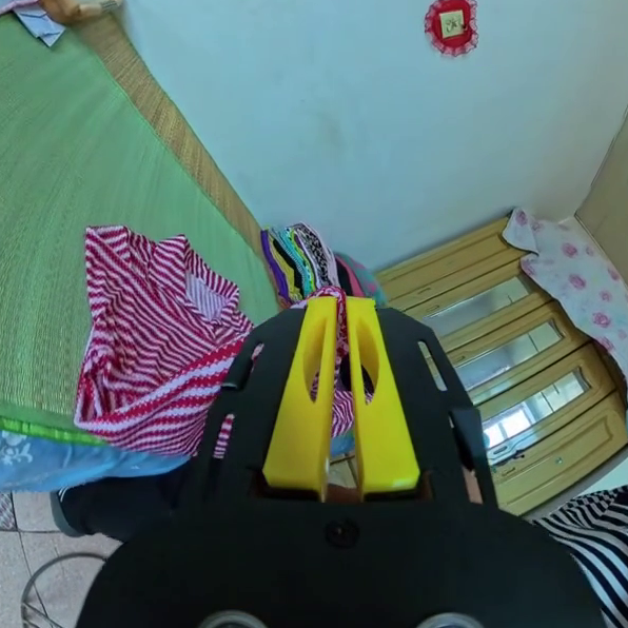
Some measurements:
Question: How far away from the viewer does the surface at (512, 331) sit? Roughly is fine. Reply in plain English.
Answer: The distance from the camera to the surface at (512, 331) is 1.8 metres.

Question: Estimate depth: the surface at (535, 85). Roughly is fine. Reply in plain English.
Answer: The distance from the camera to the surface at (535, 85) is 1.1 metres.

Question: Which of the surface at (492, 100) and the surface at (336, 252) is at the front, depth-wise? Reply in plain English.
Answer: In the comparison between the surface at (492, 100) and the surface at (336, 252), the closer to the camera is the surface at (492, 100).

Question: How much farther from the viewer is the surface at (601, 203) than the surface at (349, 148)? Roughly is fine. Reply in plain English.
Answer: Seen from the camera, the surface at (601, 203) lies further off than the surface at (349, 148) by about 0.7 metres.

